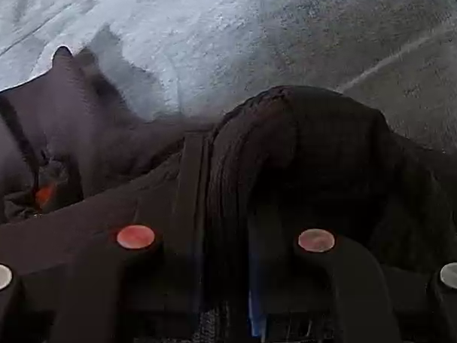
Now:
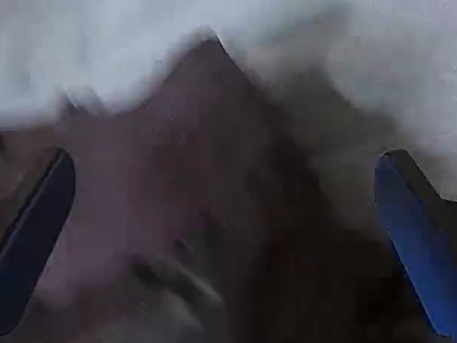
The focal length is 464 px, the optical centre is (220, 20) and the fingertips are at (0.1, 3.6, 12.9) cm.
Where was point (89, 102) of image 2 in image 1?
[104, 45]
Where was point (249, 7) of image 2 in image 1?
out of view
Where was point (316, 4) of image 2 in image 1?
out of view
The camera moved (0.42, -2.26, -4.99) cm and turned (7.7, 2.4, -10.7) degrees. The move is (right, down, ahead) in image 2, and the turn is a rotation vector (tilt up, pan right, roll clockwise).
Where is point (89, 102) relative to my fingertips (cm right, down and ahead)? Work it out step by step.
Same point in image 1: (104, 45)
Lens distortion: too large to triangulate
Estimated depth ≈ 37.0 cm
Right of the camera ≈ -10.9 cm
Down from the camera ≈ 6.8 cm
Offset = (right, down, depth) − fingertips = (-10.9, 6.8, 37.0) − (0.1, 3.6, 12.9) = (-11.0, 3.2, 24.1) cm
Between the fingers? no
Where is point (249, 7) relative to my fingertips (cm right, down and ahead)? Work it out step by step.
Same point in image 1: out of view, so can't triangulate
Estimated depth ≈ 32.3 cm
Right of the camera = (x − centre x) × depth / focal length = (249 − 220) × 32.3 / 464 = 2.0 cm
Down from the camera = (y − centre y) × depth / focal length = (7 − 20) × 32.3 / 464 = -0.9 cm
Offset = (right, down, depth) − fingertips = (2.0, -0.9, 32.3) − (0.1, 3.6, 12.9) = (1.9, -4.5, 19.4) cm
Between the fingers? no
